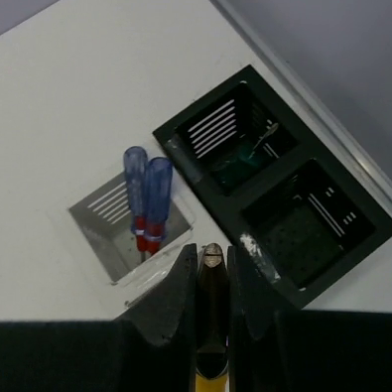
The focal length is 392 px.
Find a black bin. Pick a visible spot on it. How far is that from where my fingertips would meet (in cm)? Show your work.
Where the fingertips would meet: pixel (209, 257), depth: about 14.9 cm
Black bin: pixel (269, 177), depth: about 31.1 cm
Forward = object depth - fingertip depth = 31.1 - 14.9 = 16.2 cm
Right of the fingertips: about 4.5 cm
Down from the fingertips: about -3.8 cm
Straight-line distance = sqrt(forward^2 + right^2 + down^2) = sqrt(16.2^2 + 4.5^2 + (-3.8)^2) = 17.2 cm
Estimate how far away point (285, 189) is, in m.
0.344
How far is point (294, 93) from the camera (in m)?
0.502
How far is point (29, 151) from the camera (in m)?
0.479
